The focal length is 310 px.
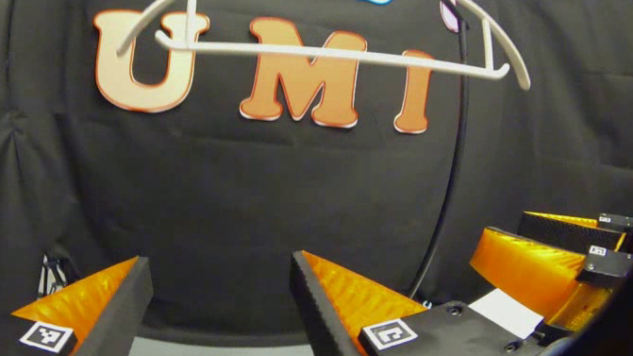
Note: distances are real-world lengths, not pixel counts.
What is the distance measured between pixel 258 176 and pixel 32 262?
0.778 metres

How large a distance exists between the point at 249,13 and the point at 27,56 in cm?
65.7

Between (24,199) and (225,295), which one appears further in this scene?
(225,295)

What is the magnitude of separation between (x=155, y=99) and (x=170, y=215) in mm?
373

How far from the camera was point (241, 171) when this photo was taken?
792 mm

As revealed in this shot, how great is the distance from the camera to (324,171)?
872mm

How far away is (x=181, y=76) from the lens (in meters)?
0.662

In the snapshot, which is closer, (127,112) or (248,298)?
(127,112)

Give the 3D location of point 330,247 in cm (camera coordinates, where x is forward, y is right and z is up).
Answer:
(97.0, 5.7, -25.7)

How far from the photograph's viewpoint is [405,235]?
1014mm

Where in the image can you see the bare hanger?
(333, 54)

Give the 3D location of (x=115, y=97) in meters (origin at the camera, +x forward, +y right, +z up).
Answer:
(0.629, -0.516, 0.227)

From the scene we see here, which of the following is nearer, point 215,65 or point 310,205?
point 215,65

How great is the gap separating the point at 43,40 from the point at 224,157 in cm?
65.8

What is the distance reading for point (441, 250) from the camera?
3.261ft

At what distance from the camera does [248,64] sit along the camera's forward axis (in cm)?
71.0

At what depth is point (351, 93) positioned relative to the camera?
82.2 centimetres

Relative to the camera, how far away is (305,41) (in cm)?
73.9
